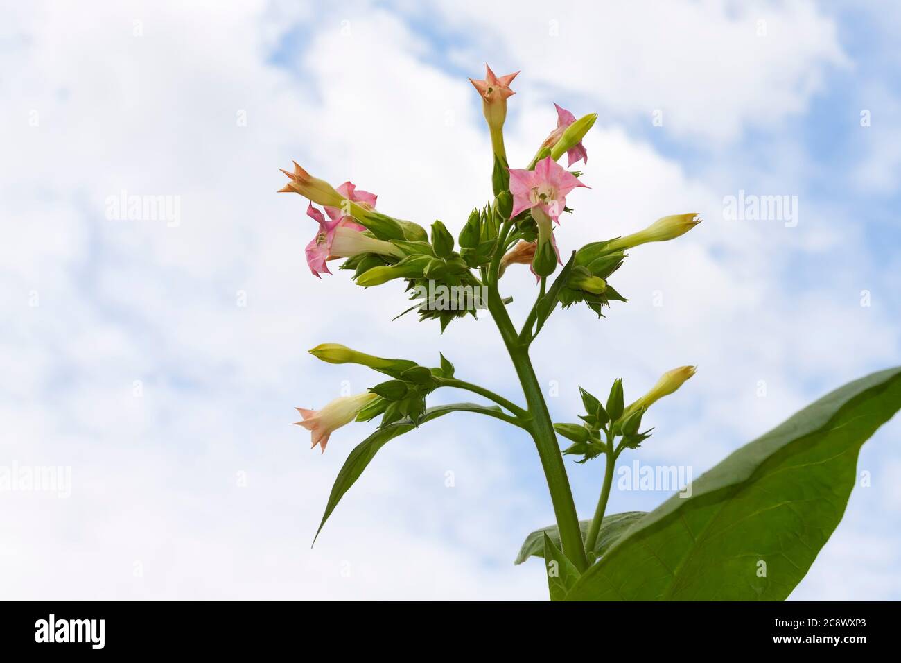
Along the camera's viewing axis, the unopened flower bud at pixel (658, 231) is 54 cm out.
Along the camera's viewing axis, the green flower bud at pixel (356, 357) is 52 cm out.
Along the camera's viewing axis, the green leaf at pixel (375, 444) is 49 cm out.
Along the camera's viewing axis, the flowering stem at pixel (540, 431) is 48 cm out.
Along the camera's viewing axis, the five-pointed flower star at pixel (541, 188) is 49 cm out.
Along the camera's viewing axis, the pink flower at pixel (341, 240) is 53 cm out.
